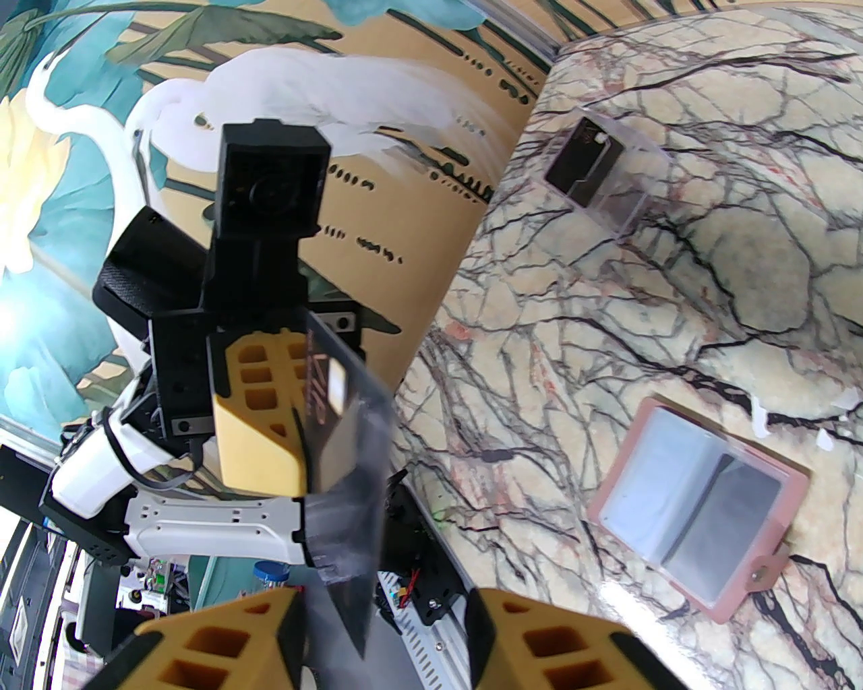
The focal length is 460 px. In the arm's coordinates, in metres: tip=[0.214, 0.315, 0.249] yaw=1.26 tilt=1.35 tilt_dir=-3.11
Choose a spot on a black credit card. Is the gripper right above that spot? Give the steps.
Black credit card: at (591, 151)
Spot straight below the gripper: (399, 573)
Error right in the image ~ 0.047 m
Error up in the image ~ 0.375 m
Image right, in the arm's axes = (cos(yaw), sin(yaw)) = (cos(1.26), sin(1.26)) = (0.306, 0.952)
Image up, in the arm's axes = (-sin(yaw), cos(yaw)) = (-0.952, 0.306)
Move = error right * image right + error up * image up = 0.047 * (0.306, 0.952) + 0.375 * (-0.952, 0.306) = (-0.343, 0.159) m
New position = tip + move = (0.214, 0.315) + (-0.343, 0.159) = (-0.129, 0.474) m
Distance to move = sqrt((-0.343)**2 + 0.159**2) = 0.378 m
Lined up (within 0.02 m)? 0.378 >= 0.02, so no
